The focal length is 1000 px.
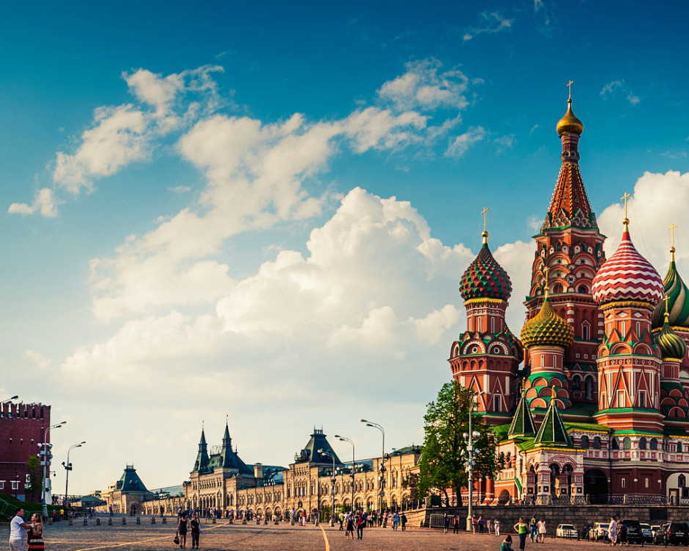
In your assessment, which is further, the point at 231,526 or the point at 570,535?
the point at 231,526

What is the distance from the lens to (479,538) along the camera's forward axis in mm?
51684

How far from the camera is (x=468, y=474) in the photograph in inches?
2774

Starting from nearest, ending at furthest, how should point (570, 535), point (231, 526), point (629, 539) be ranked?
point (629, 539), point (570, 535), point (231, 526)

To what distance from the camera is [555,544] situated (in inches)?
1878

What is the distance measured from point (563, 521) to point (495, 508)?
4.73 metres

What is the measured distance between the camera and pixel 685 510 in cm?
6580

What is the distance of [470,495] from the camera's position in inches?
2658

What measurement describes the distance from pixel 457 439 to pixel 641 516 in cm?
1570

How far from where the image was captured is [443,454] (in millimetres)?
78430

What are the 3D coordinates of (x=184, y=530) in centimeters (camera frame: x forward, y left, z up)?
(3496, 564, -903)

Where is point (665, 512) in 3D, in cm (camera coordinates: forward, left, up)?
(6688, -2124, -1569)

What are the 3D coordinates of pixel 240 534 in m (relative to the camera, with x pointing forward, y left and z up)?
(55.59, 5.86, -14.53)

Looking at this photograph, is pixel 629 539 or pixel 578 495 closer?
pixel 629 539

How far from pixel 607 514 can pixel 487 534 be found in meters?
11.1

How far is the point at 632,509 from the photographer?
68673mm

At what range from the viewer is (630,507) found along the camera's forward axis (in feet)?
225

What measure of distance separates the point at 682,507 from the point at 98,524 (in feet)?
135

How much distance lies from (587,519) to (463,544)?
2636 cm

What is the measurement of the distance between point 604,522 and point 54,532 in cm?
3571

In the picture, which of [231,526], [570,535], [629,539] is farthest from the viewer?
[231,526]

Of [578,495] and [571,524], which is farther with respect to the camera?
[578,495]

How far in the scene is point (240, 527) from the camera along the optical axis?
251 ft
